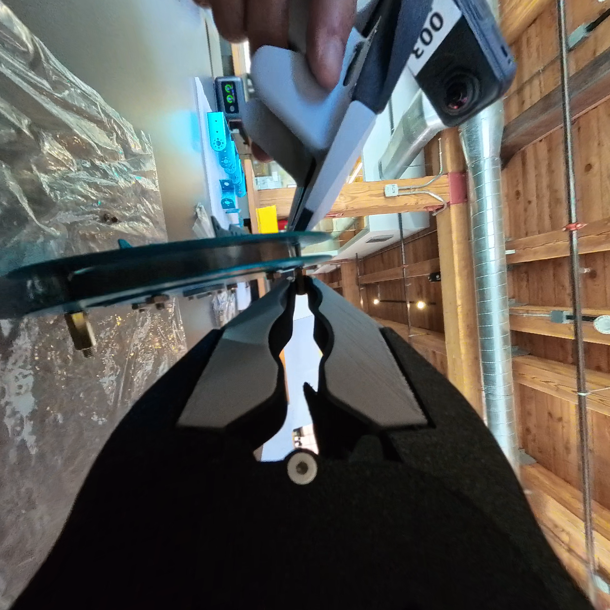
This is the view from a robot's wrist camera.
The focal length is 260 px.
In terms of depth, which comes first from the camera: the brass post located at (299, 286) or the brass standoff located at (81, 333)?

the brass standoff

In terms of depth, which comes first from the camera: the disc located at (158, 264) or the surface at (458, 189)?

the disc located at (158, 264)

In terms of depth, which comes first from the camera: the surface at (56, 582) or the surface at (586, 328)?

the surface at (56, 582)

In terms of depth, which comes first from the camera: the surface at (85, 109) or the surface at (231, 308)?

the surface at (85, 109)

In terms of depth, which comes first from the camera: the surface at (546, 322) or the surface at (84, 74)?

the surface at (84, 74)

